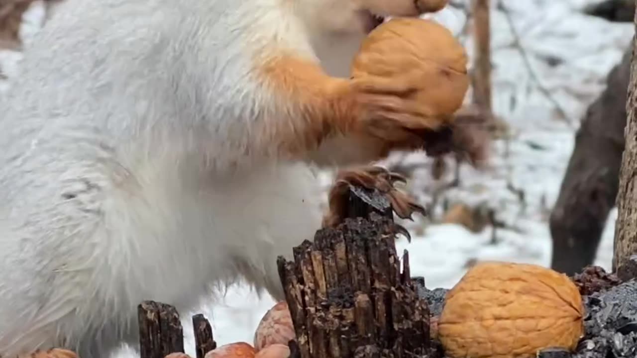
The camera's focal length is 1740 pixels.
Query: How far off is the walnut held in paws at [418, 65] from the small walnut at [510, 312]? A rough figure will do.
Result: about 8 centimeters
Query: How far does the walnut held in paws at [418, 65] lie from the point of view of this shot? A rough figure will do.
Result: about 52 centimeters
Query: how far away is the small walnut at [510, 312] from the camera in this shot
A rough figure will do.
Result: about 49 centimeters
